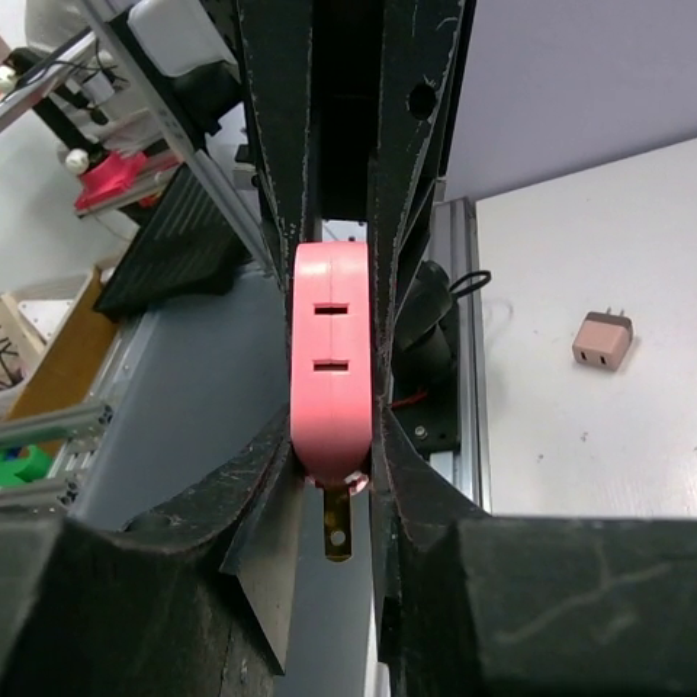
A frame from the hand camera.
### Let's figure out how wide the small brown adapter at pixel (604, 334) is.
roughly 4.6 cm

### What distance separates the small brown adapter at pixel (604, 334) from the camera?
roughly 52.1 cm

